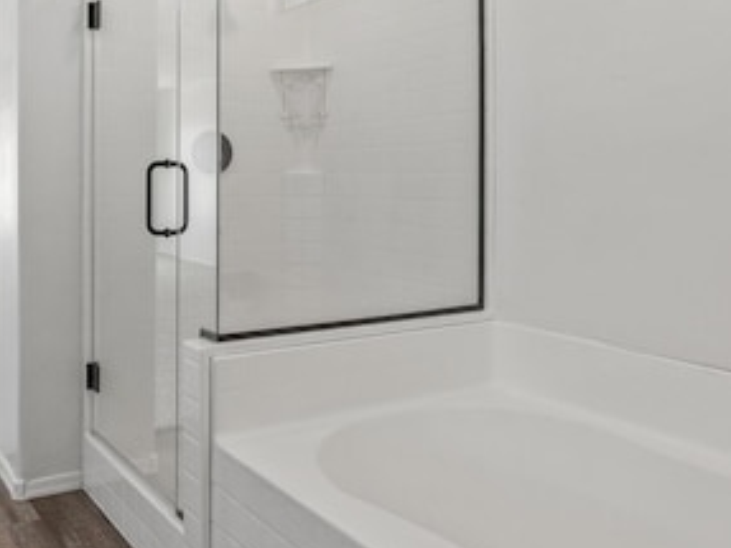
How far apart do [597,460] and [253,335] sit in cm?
94

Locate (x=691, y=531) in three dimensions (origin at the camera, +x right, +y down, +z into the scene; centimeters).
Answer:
(72, 57, 206)

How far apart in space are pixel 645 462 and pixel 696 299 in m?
0.42

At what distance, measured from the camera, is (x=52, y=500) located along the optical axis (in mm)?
2897

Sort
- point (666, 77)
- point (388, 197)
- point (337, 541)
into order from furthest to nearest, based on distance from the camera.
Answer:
1. point (388, 197)
2. point (666, 77)
3. point (337, 541)

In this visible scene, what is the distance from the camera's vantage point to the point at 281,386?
7.30ft

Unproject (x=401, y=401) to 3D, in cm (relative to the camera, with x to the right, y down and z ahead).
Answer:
(9, 36, 248)

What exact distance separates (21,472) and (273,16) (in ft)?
6.11

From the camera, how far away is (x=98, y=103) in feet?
9.31

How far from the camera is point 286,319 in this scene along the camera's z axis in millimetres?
2342

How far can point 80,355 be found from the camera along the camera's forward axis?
2.98 m

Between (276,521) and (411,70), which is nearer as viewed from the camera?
(276,521)

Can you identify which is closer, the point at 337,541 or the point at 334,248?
the point at 337,541

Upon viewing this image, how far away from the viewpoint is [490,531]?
2.23 metres

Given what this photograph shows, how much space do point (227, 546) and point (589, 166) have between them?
1416 millimetres

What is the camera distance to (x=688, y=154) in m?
2.16

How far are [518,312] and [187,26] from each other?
1.36 m

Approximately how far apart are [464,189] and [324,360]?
775 millimetres

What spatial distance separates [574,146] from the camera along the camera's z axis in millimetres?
2431

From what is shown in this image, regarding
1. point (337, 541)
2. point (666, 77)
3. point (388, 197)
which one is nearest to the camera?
point (337, 541)

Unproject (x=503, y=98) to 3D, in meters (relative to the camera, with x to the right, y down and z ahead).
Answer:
(0.43, -0.57, 2.63)

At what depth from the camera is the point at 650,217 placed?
2.26 metres

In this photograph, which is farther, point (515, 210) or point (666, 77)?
point (515, 210)
